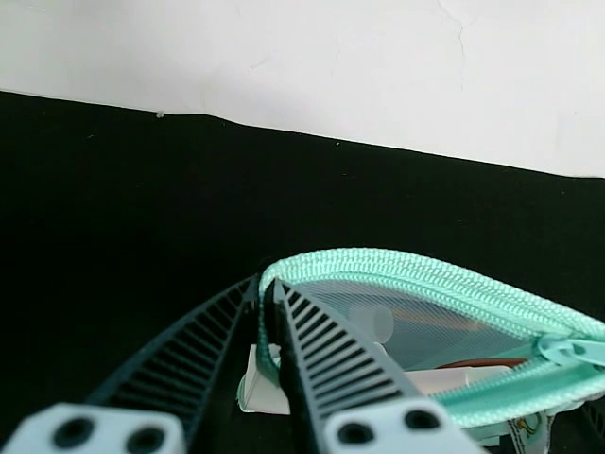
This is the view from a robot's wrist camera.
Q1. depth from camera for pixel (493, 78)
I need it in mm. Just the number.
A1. 285

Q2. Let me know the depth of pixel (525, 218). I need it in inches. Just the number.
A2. 10.9

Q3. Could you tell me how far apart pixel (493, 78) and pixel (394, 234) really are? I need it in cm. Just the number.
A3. 12.6

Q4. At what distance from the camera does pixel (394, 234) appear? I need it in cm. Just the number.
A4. 26.3

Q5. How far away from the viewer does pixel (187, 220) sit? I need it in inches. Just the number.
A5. 9.5

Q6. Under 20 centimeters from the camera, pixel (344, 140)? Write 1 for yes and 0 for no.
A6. 0

